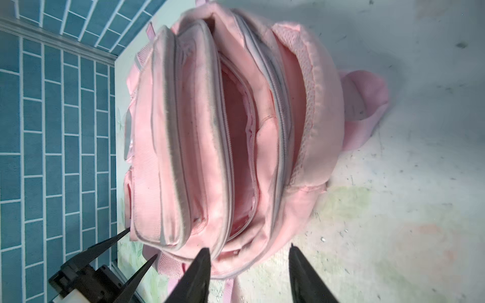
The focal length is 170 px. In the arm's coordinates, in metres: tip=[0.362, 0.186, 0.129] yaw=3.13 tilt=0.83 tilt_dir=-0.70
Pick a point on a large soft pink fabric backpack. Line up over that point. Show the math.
Large soft pink fabric backpack: at (228, 172)
Spot straight below the gripper: (298, 221)
Gap right in the picture ≈ -0.041 m
Gap up in the picture ≈ 0.041 m
Picture right, in the arm's axes = (cos(yaw), sin(yaw)) = (cos(3.13), sin(3.13)) = (-1.000, 0.012)
Picture up, in the arm's axes = (-sin(yaw), cos(yaw)) = (-0.012, -1.000)
Move = gap right · picture right + gap up · picture up = -0.041 · (-1.000, 0.012) + 0.041 · (-0.012, -1.000) = (0.041, -0.041) m
Target = tip + move = (0.362, 0.186) + (0.041, -0.041) = (0.403, 0.145) m
Length of the move = √(0.041² + (-0.041)²) = 0.058 m
Lined up already (within 0.02 m)? 0.058 ≥ 0.02, so no
